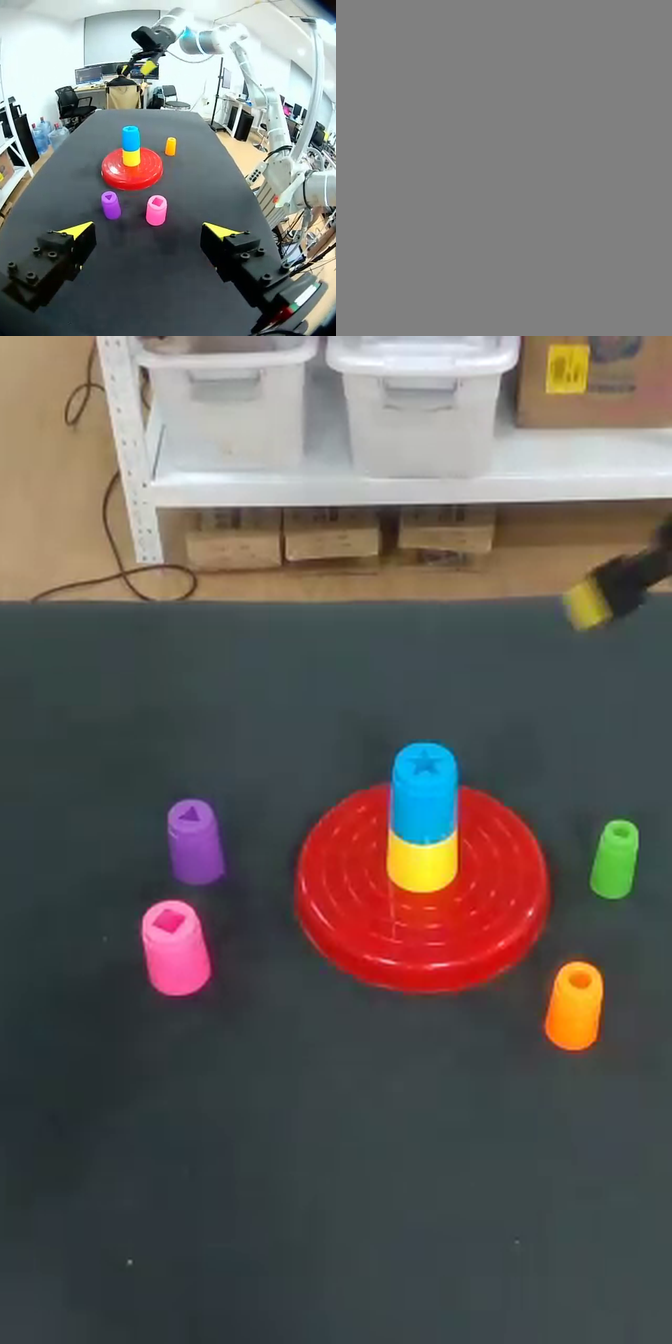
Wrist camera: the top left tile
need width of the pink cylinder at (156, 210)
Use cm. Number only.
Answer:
3.8
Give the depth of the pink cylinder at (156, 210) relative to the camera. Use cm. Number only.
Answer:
25.8
